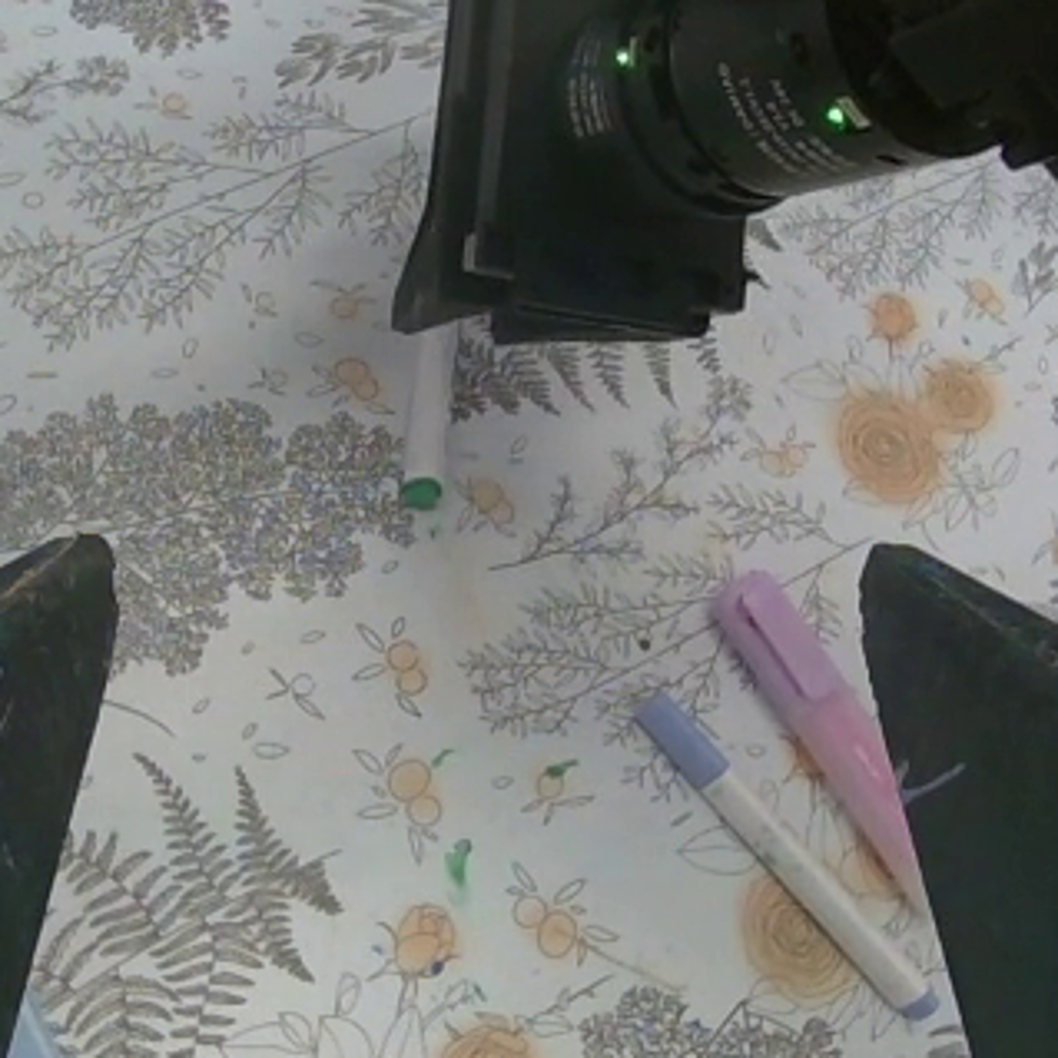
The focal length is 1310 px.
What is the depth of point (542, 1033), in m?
0.361
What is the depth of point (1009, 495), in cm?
47.7
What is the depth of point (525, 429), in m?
0.437
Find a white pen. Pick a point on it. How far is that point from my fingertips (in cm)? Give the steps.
Where the fingertips would meet: pixel (486, 574), depth ≈ 14.9 cm
White pen: pixel (661, 718), depth ≈ 40.0 cm
Ahead = object depth - fingertip depth = 40.0 - 14.9 = 25.1 cm
Right of the fingertips ≈ 5.2 cm
Down from the fingertips ≈ 7.5 cm
Straight-line distance = sqrt(ahead^2 + right^2 + down^2) = sqrt(25.1^2 + 5.2^2 + 7.5^2) = 26.7 cm
